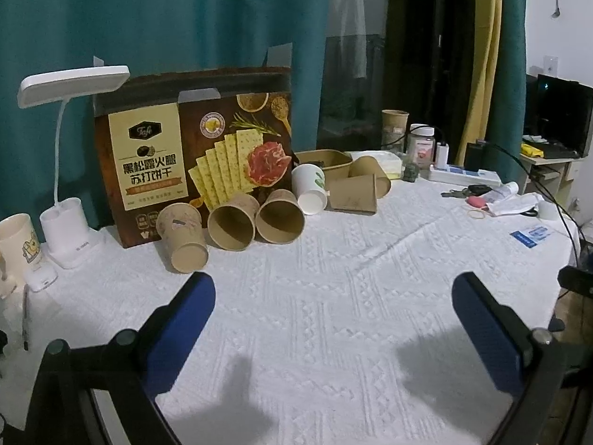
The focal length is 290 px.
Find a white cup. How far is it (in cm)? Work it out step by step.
Position in the image: (308, 179)
Edge pixels: (305, 163), (313, 213)
Apparent size = √((313 - 305)² + (213 - 163)²) = 51 px
Actual size ≈ 10.1 cm
Depth = focal length · actual size / apparent size = 290 · 10.1 / 51 = 57.4 cm
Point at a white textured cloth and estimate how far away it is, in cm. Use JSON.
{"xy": [334, 362], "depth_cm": 25.6}
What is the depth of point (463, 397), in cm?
20.7
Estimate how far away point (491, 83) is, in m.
1.009
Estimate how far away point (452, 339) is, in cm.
27.8
